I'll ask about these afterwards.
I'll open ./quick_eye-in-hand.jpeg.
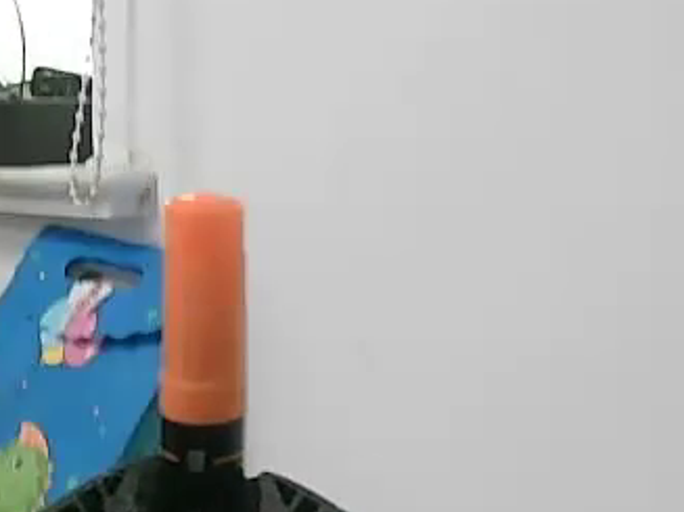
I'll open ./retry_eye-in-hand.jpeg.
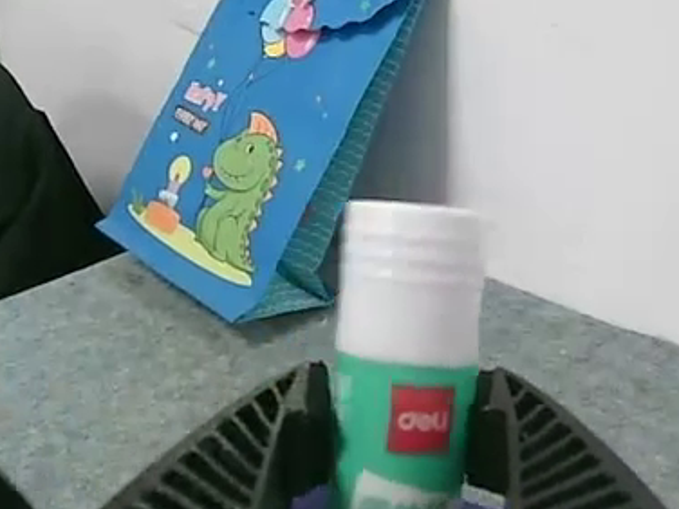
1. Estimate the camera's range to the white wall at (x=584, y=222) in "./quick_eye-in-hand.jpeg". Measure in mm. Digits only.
430
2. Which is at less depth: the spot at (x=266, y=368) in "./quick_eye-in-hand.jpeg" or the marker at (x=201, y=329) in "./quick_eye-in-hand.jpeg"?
marker at (x=201, y=329) in "./quick_eye-in-hand.jpeg"
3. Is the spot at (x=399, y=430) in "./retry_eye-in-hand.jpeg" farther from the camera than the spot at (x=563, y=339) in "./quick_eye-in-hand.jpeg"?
no
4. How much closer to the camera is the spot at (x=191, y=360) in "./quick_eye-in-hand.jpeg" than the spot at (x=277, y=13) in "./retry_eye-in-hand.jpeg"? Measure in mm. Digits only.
437
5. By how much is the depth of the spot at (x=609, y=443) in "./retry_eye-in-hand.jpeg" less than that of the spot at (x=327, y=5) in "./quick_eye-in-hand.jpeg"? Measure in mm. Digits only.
118
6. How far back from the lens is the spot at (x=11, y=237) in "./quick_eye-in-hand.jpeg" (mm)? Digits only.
703
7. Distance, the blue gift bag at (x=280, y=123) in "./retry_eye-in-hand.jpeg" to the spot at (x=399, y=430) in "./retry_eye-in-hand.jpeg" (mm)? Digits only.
428
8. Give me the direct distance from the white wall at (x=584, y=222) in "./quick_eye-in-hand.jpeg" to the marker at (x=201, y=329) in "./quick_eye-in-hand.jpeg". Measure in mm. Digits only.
333
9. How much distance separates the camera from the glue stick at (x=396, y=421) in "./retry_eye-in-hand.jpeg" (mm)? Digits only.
117
